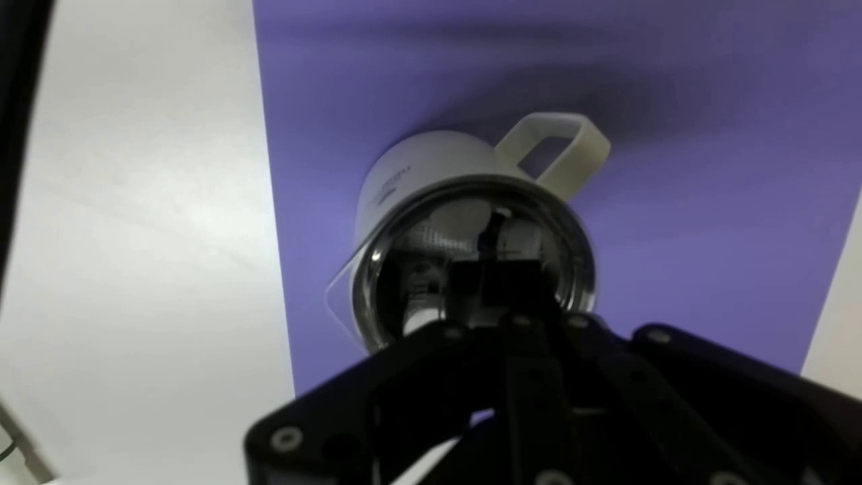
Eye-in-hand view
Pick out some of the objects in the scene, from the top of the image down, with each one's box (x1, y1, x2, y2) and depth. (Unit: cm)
purple mat: [255, 0, 862, 393], 27.8 cm
white metal mug: [355, 112, 610, 245], 18.7 cm

